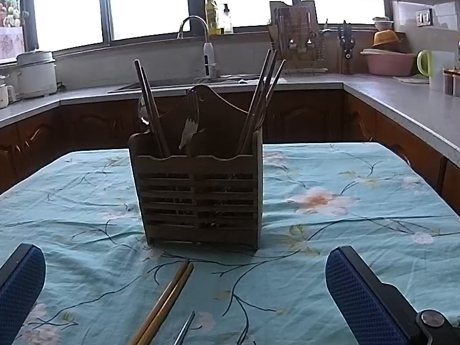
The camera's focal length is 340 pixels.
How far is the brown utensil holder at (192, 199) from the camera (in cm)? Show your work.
True span ≈ 14.8 cm
Edges: (137, 191), (262, 189)
Span in the image = √((262 − 137)² + (191 − 189)²) = 125 px
Distance from the camera = focal length × true span / span in the image = 340 × 14.8 / 125 = 40.3 cm
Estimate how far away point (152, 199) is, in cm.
40.4
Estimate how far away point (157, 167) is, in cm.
38.6
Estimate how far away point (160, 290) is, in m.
0.33
